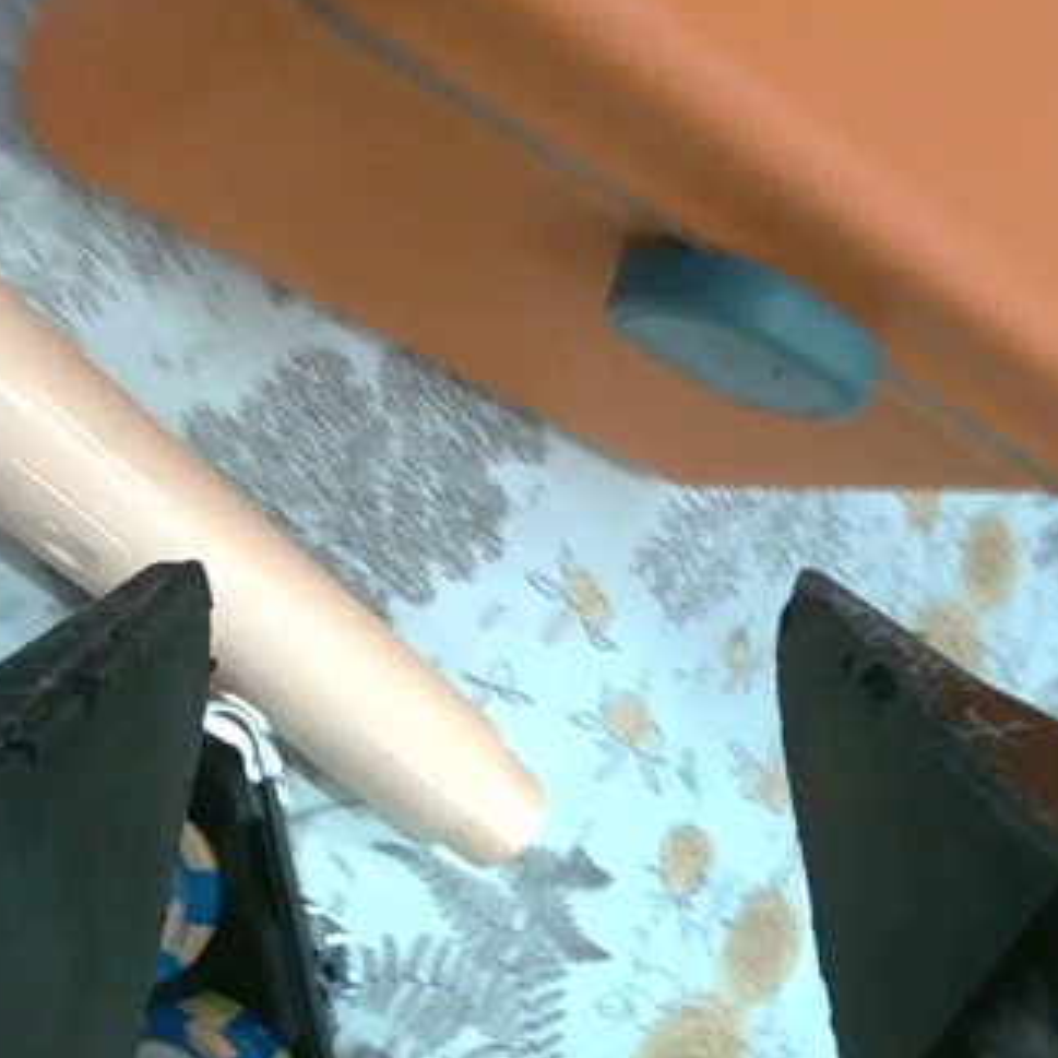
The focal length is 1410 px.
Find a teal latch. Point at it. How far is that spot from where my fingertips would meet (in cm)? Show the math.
Where the fingertips would meet: pixel (483, 599), depth ≈ 14.9 cm
Teal latch: pixel (735, 329), depth ≈ 21.6 cm
Ahead = object depth − fingertip depth = 21.6 − 14.9 = 6.7 cm
Right of the fingertips ≈ 3.8 cm
Down from the fingertips ≈ -3.3 cm
Total distance = √(ahead² + right² + down²) = √(6.7² + 3.8² + (-3.3)²) = 8.4 cm
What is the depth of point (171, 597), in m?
0.133
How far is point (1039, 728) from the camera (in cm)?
9.9
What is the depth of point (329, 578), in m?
0.292
